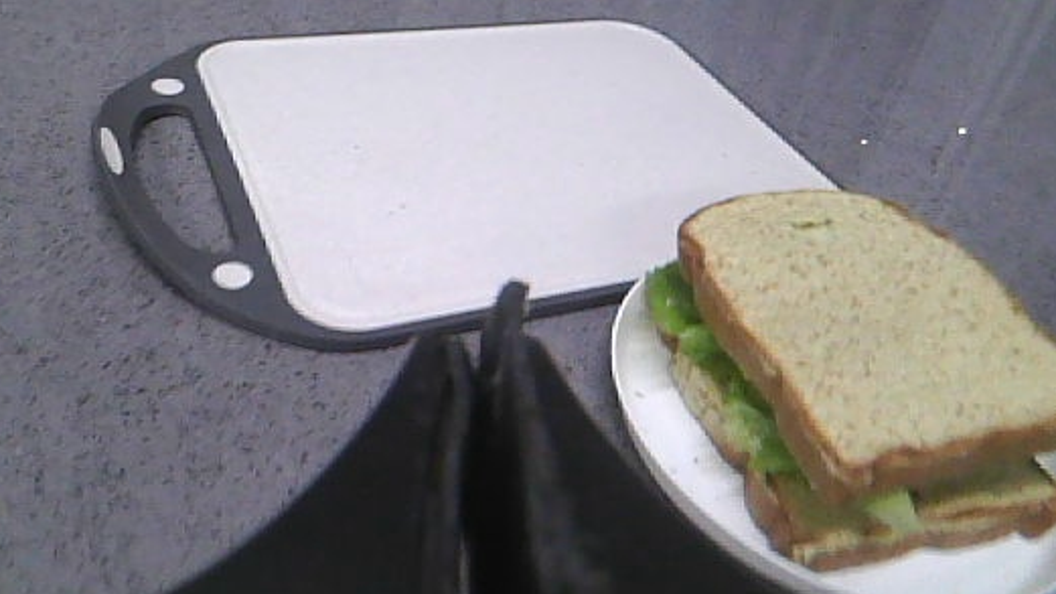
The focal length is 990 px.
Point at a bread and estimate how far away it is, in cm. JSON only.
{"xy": [907, 376], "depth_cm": 33.2}
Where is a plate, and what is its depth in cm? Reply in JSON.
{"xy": [1010, 574], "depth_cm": 34.5}
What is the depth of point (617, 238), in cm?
46.3
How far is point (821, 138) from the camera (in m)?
0.587
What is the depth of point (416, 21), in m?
0.629
